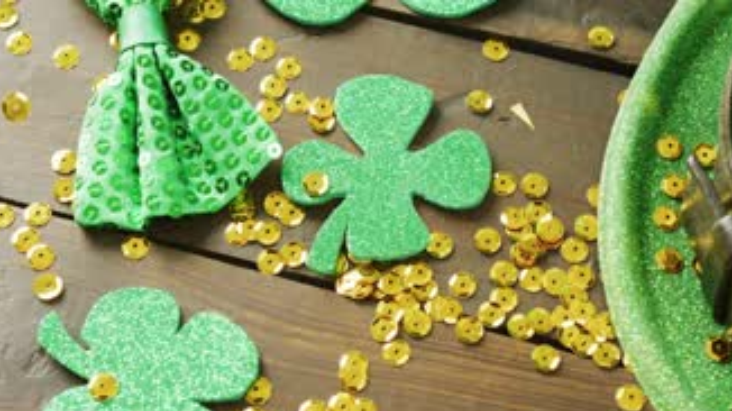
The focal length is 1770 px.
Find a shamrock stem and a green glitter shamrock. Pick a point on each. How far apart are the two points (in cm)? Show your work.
Shamrock stem: at (328, 243), depth ≈ 56.6 cm
Green glitter shamrock: at (147, 391), depth ≈ 54.9 cm
Gap in the image plane ≈ 7.2 cm
Depth gap = 56.6 − 54.9 = 1.7 cm
Distance = √(gap in the image plane² + depth gap²) = √(7.2² + 1.7²) = 7.4 cm
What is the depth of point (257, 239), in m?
0.570
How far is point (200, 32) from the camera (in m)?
0.599
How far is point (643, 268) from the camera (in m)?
0.523
